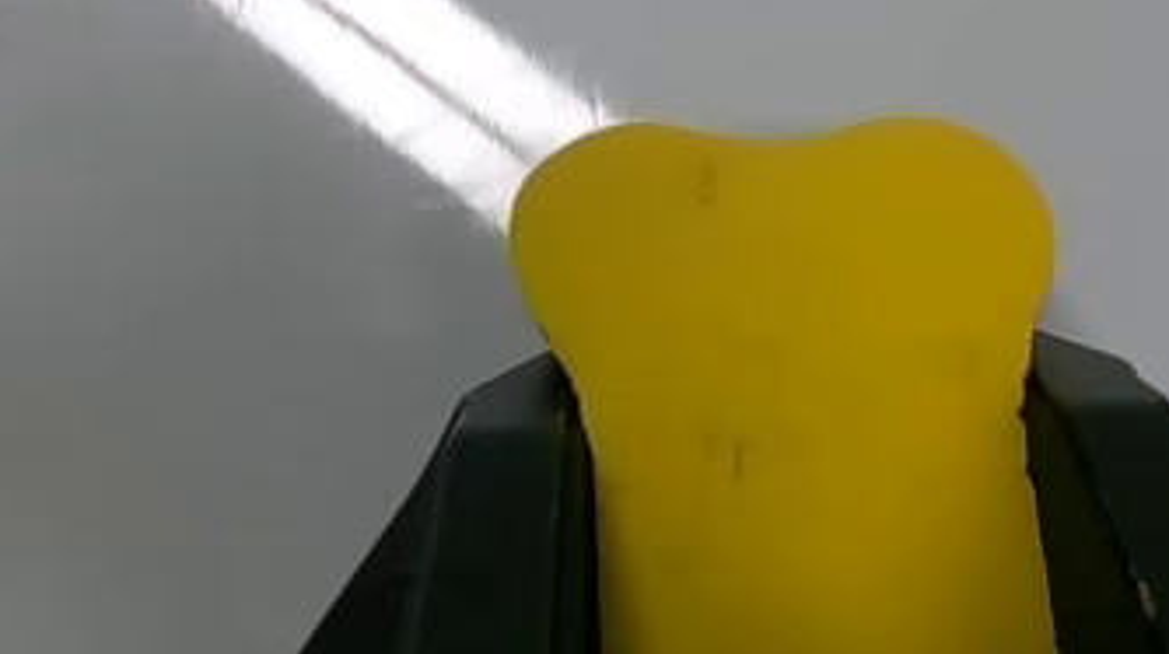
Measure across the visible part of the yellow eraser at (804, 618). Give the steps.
True size ≈ 2.6 cm
Endpoints: (603, 640), (1049, 592)
Apparent size = √((1049 − 603)² + (640 − 592)²) = 449 px
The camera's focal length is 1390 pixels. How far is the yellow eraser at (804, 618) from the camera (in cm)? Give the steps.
Depth = focal length × true size ÷ apparent size = 1390 × 2.6 ÷ 449 = 8.0 cm
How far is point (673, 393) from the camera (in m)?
0.09
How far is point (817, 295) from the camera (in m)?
0.09
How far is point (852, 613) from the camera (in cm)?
7.8
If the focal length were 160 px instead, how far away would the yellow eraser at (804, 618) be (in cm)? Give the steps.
Depth = focal length × true size ÷ apparent size = 160 × 2.6 ÷ 449 = 0.9 cm
